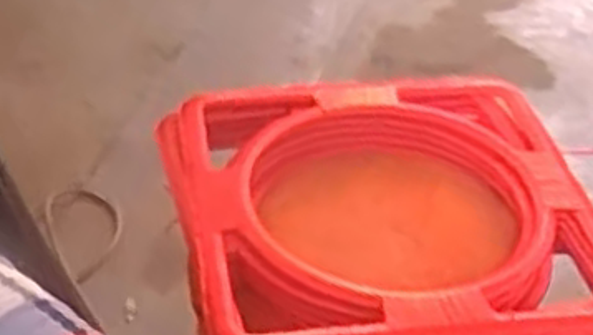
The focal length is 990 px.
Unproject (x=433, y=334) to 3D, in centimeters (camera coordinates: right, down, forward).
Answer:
(9.6, 11.7, 69.9)

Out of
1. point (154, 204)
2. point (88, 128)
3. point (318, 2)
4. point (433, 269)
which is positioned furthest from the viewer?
point (318, 2)

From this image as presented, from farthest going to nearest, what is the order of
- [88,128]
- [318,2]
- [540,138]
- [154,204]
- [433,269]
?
[318,2]
[88,128]
[154,204]
[540,138]
[433,269]

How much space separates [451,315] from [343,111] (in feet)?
0.936

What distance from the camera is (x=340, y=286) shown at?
73.9 cm

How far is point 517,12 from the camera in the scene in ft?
5.820

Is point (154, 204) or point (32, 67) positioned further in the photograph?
point (32, 67)

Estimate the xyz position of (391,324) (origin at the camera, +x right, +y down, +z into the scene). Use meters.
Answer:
(0.068, 0.111, 0.706)

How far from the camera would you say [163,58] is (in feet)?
4.958

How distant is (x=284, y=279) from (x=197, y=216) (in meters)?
0.096

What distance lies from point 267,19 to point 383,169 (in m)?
0.799

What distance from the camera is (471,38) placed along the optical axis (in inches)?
66.63

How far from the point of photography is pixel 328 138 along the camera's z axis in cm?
92.7

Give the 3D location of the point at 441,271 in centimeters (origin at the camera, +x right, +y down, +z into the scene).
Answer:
(11.7, 8.3, 80.0)

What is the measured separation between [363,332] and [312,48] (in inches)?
39.04

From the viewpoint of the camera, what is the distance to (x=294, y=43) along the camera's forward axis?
1.639 m

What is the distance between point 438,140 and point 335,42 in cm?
72.1

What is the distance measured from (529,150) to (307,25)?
802 millimetres

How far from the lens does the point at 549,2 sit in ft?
5.940

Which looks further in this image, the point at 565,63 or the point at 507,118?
the point at 565,63

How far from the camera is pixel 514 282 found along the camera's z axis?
29.36 inches

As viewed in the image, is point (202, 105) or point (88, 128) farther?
point (88, 128)

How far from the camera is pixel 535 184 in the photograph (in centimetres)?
85.2
